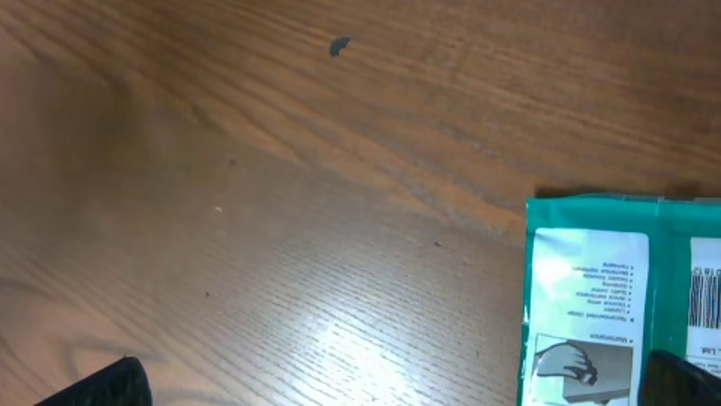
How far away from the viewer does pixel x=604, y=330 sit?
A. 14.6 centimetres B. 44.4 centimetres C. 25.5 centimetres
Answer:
C. 25.5 centimetres
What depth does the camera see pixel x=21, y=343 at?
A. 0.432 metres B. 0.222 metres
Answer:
A. 0.432 metres
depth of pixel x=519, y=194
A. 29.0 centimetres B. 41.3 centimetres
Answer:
A. 29.0 centimetres
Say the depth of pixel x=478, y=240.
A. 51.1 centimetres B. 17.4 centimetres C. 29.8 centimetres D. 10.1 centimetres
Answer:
C. 29.8 centimetres
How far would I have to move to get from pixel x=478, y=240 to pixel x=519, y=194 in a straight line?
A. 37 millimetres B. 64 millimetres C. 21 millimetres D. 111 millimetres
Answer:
A. 37 millimetres
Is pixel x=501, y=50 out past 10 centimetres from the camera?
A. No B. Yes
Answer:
B. Yes
